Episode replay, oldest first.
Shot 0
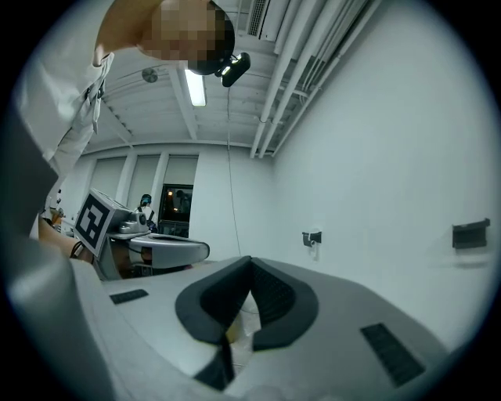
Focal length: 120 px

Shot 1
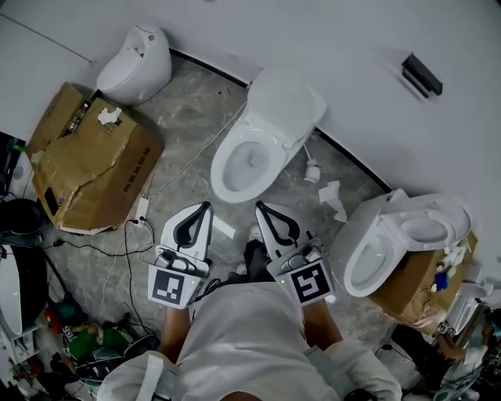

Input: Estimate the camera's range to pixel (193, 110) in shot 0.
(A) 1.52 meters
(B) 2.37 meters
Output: A
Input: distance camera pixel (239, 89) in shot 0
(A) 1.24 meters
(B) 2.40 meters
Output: A
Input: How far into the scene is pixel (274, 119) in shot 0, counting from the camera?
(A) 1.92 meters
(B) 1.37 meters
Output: B
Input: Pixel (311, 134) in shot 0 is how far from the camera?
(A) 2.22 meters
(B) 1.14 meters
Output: B
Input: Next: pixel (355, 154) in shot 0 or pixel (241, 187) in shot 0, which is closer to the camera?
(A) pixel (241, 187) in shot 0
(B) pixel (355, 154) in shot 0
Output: B
